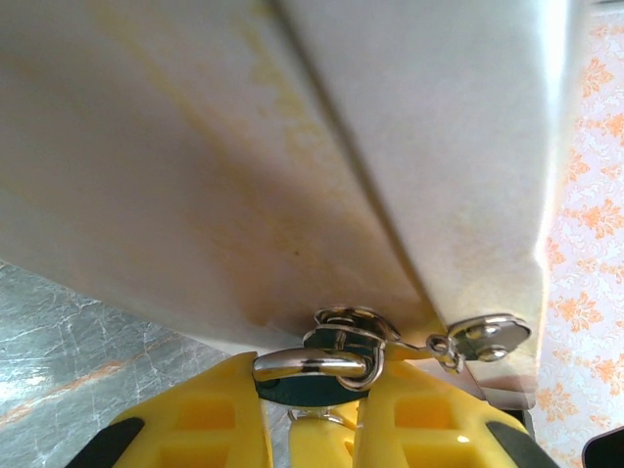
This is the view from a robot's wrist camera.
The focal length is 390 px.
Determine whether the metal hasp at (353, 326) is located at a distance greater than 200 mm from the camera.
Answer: nope
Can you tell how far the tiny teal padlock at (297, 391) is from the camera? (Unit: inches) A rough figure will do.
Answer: 3 in
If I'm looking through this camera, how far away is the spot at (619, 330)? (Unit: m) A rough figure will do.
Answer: 0.54 m
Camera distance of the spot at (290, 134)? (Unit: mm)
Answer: 46 mm
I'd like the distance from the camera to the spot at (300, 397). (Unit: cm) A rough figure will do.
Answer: 8 cm
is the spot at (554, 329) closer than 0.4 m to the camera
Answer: nope
